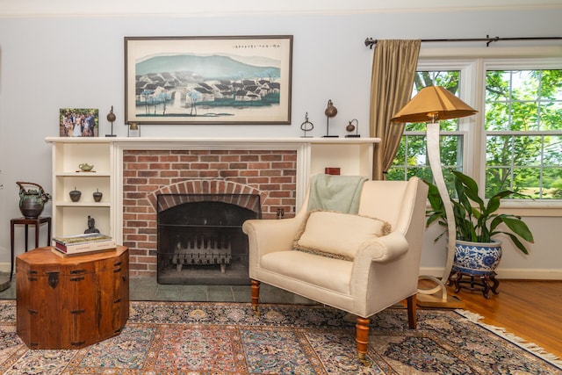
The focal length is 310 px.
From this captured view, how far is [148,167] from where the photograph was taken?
2.99 meters

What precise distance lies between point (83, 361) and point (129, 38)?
279cm

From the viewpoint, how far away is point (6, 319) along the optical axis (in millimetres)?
2029

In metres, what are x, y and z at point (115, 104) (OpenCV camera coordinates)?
(-1.64, -0.82, 3.10)

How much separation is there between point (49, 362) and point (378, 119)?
2.97 metres

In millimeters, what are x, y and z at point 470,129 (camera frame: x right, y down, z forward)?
(1908, -584, 3160)

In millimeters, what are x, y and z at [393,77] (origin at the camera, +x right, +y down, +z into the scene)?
(1078, -1049, 2996)

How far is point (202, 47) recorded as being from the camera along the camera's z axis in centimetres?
307

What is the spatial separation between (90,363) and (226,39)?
2793 millimetres

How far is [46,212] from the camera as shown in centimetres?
316

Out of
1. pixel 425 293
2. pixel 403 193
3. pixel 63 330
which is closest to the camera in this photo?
pixel 63 330

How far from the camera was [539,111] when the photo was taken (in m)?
3.20

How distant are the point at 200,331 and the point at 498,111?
3439 millimetres

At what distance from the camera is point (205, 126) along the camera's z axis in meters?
3.12

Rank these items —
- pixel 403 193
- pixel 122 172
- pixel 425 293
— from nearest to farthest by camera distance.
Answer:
pixel 403 193 → pixel 425 293 → pixel 122 172

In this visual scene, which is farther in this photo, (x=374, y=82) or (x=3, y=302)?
(x=374, y=82)

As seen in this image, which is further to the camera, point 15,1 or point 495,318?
point 15,1

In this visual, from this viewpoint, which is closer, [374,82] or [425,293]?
[425,293]

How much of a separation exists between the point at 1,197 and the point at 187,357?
2873mm

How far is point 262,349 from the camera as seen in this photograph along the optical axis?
68.2 inches

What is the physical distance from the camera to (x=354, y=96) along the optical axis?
3.11 meters

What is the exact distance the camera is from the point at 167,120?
3.10m

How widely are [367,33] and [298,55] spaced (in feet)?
2.34
